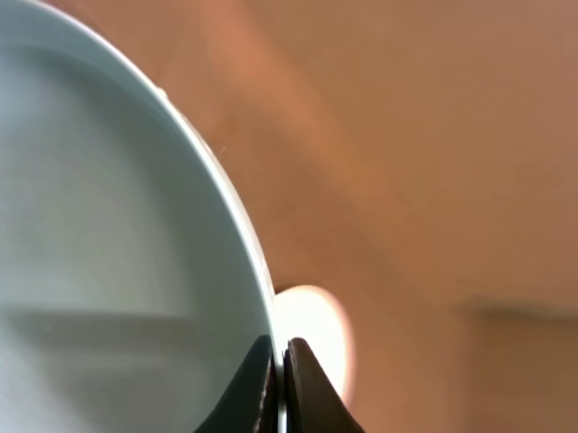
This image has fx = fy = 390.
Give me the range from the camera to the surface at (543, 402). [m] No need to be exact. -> 0.74 m
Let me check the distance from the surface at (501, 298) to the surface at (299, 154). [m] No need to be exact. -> 0.63 m
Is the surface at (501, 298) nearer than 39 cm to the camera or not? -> No
